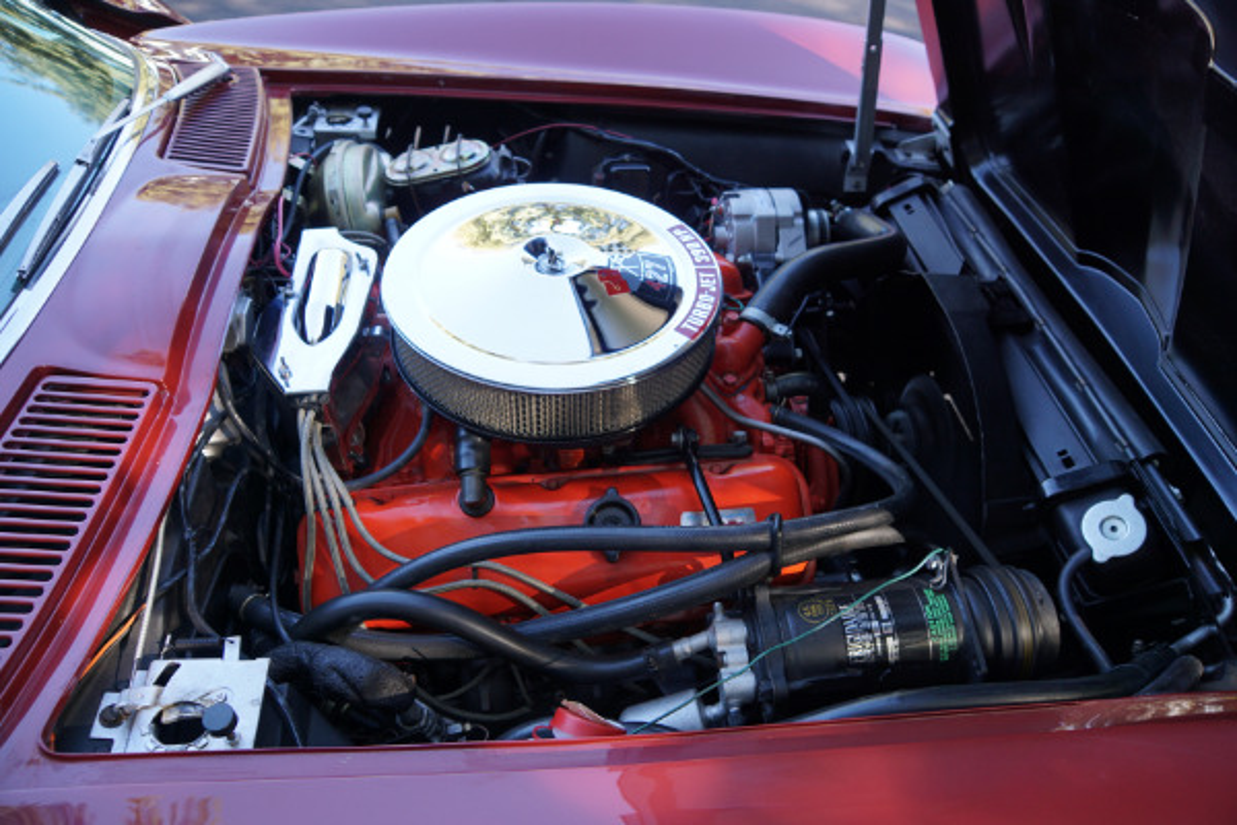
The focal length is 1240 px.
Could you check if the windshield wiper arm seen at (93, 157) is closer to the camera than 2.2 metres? Yes
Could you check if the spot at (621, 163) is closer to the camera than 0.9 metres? No
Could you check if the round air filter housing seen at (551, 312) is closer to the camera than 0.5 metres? No
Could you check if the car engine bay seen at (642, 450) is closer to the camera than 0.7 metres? No
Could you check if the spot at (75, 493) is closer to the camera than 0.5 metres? No
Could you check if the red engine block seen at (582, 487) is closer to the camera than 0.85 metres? No
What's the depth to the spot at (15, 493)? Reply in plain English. About 1.08 metres.
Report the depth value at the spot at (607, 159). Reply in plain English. The depth is 1.82 metres.
